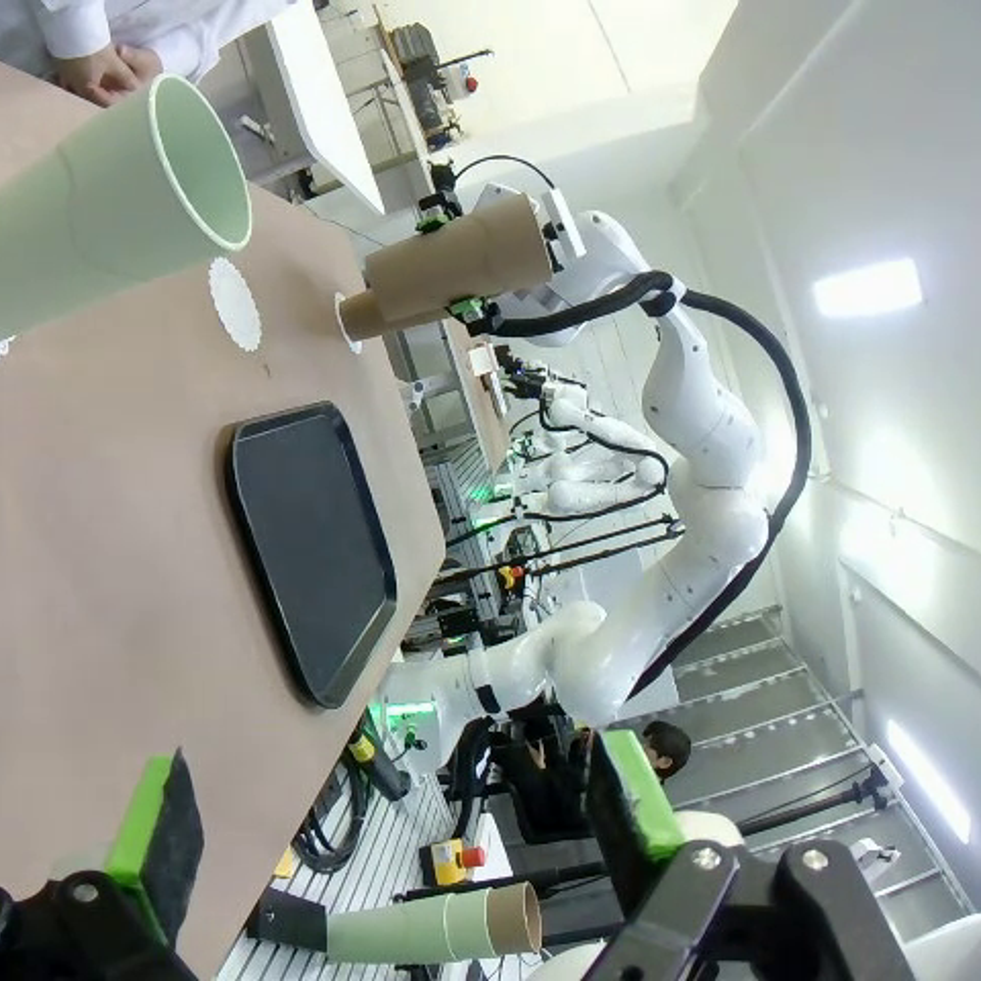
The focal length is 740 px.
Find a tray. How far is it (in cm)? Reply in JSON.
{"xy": [309, 548], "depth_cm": 75.0}
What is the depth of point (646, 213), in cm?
487.3
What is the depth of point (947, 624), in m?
2.725
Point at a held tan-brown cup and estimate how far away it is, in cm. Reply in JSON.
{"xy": [446, 272], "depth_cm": 66.2}
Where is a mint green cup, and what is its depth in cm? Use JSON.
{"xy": [90, 215], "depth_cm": 26.5}
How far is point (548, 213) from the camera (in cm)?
69.4
